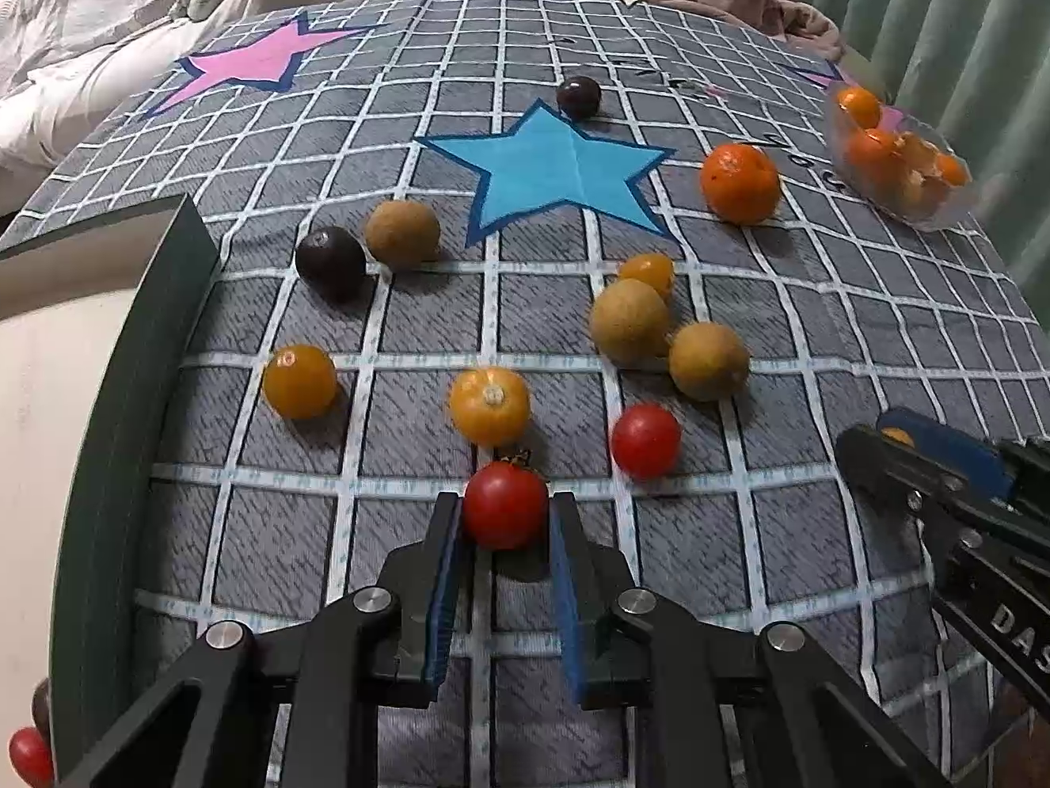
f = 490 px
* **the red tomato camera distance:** 11.0 centimetres
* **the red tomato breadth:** 2.0 centimetres
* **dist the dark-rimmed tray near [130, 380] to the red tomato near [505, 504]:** 12.2 centimetres
